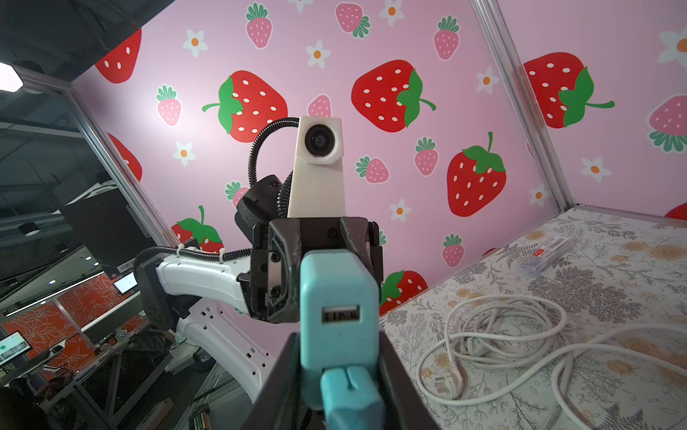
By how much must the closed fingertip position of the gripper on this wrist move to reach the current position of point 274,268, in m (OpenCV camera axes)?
(-0.044, -0.012, 0.075)

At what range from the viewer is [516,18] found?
0.568m

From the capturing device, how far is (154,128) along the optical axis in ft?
2.162

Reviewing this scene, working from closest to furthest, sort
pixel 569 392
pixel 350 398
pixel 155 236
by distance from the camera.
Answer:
pixel 350 398 → pixel 569 392 → pixel 155 236

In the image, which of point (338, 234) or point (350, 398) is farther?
point (338, 234)

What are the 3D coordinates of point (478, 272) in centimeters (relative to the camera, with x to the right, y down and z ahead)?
(35.6, 15.1, 61.5)

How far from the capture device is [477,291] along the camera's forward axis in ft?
1.851

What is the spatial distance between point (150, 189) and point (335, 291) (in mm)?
816

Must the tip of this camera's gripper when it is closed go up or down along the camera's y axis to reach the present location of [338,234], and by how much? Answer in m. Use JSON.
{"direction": "up", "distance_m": 0.032}

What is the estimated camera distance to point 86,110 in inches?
25.52

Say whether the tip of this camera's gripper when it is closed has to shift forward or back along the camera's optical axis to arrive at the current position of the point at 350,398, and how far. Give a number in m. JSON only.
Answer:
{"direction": "back", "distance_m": 0.027}

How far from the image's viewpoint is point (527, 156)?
0.673 meters

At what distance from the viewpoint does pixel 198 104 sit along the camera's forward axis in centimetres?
64.9

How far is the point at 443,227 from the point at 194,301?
24.90 inches

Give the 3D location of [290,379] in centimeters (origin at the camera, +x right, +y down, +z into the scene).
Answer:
(-1.4, 4.7, 7.1)

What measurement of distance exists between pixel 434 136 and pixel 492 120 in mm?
162

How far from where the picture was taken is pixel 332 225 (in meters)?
0.185

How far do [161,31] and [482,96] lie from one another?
857 mm

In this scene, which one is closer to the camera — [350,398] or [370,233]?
[350,398]

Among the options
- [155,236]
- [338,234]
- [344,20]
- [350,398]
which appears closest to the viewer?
[350,398]

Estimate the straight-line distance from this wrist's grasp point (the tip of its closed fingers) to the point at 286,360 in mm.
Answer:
24

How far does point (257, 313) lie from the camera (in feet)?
0.611

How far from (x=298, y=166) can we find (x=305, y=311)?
0.433 feet

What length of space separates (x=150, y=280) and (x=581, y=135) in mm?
914

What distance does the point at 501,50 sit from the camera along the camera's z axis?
0.612 meters

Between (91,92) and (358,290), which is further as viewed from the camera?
(91,92)

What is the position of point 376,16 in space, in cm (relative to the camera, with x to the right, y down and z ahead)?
(9.5, -46.2, 61.6)
